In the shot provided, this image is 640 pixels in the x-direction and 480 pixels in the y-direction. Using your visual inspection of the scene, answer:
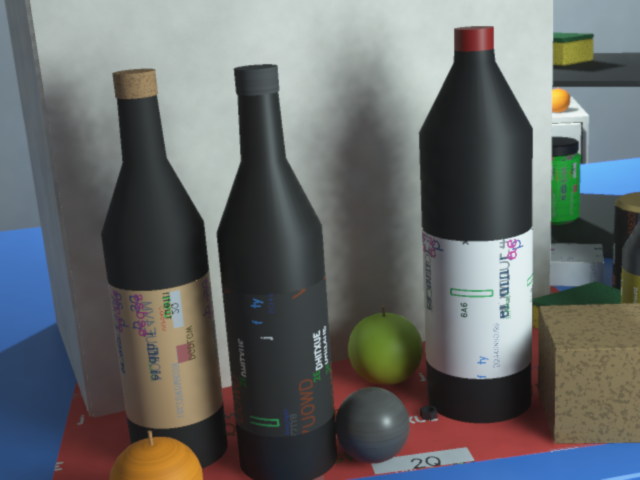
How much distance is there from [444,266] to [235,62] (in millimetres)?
243

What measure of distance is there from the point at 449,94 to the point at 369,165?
0.519 ft

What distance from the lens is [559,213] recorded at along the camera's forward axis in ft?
3.981

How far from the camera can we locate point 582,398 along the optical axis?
68.9 centimetres

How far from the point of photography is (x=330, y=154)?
81.5 cm

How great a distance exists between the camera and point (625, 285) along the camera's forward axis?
0.784 metres

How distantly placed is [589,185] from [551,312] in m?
0.740

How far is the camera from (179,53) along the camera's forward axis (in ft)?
2.434

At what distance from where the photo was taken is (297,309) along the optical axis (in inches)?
25.04

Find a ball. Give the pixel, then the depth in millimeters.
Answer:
[372, 425], 664 millimeters

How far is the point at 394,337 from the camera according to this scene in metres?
0.789

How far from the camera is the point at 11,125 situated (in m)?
3.841

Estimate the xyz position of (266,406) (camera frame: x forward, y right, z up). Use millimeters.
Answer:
(655, -38, -120)

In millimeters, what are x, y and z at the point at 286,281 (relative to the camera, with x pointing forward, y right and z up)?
(627, -23, -29)

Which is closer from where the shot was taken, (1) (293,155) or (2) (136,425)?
(2) (136,425)

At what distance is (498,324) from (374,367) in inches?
4.99

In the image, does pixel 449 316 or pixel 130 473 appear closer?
pixel 130 473

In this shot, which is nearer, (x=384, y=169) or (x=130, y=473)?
(x=130, y=473)
